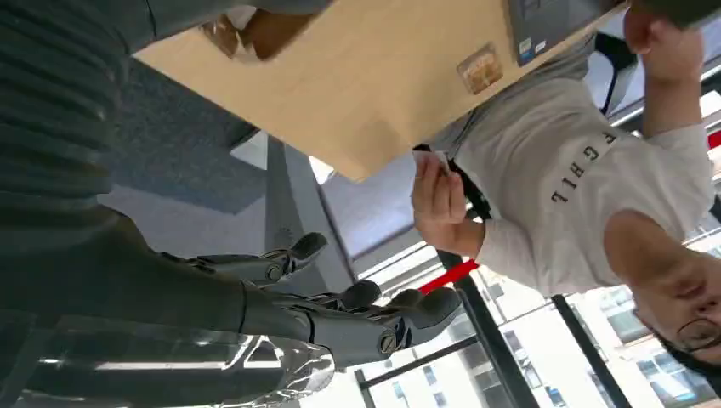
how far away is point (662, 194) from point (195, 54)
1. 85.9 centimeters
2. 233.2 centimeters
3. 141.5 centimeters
1
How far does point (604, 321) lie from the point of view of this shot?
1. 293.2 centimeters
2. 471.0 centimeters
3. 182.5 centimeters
1
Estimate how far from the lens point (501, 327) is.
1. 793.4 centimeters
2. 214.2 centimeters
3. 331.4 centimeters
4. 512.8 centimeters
3
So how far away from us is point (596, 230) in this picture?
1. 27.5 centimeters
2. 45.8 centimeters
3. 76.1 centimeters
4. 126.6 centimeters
3
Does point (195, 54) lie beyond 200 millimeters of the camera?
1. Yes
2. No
1
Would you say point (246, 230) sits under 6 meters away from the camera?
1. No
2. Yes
2
